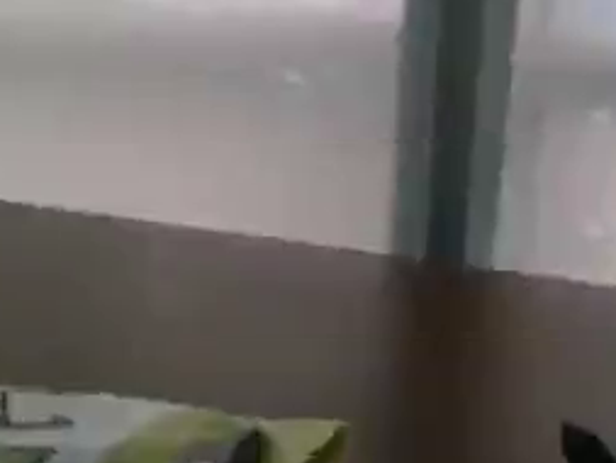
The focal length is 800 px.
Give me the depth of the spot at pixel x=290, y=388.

Its depth is about 34.0 cm.

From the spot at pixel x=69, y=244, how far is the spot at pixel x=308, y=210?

20.8 cm or so.

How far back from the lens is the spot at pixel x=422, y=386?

That's 35.5 cm.

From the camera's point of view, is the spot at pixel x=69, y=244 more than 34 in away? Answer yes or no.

No.

